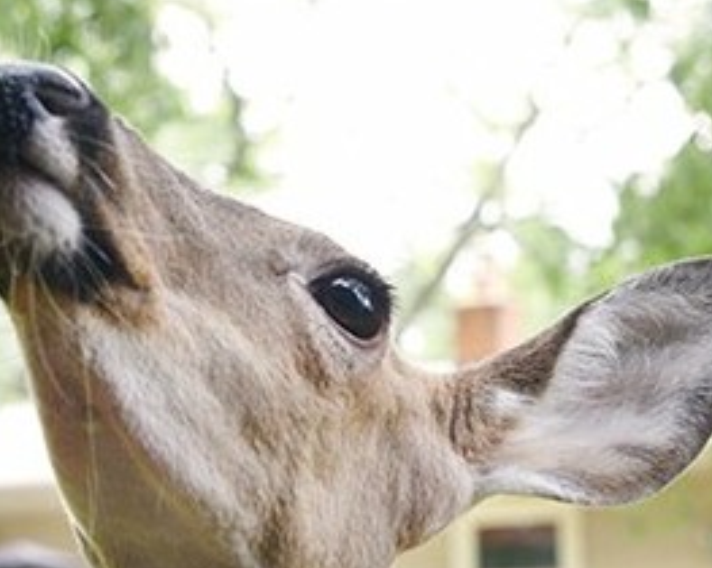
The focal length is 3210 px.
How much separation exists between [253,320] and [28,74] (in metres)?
0.30

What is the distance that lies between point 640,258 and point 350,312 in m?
6.14

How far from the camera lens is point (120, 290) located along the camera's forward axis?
2188mm

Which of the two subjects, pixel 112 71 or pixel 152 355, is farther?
pixel 112 71

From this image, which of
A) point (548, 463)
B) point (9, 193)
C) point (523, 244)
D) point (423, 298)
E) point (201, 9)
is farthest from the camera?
point (201, 9)

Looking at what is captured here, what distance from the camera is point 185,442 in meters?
2.21

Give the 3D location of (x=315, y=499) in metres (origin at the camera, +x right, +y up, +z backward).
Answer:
(-0.03, -0.16, -2.35)

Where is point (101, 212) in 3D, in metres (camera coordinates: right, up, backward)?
(-0.17, 0.05, -2.17)

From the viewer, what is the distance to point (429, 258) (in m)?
24.0

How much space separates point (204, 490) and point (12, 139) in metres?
0.29

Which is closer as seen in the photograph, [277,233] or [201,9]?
[277,233]

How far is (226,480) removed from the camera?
7.34 feet

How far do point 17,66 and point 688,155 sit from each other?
21.4ft

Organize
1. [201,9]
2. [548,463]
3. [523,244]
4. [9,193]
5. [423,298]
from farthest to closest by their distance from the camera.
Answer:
[201,9], [523,244], [423,298], [548,463], [9,193]

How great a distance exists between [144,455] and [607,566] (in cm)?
1799

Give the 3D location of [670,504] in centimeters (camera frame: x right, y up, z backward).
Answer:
(146, -103, -1487)

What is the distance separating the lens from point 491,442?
2679mm

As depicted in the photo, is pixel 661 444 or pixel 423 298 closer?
pixel 661 444

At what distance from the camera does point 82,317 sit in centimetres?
214

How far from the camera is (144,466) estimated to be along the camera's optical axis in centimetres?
218

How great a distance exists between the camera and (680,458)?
9.05 ft

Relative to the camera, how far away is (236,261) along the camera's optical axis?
7.75ft

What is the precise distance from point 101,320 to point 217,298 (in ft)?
0.56
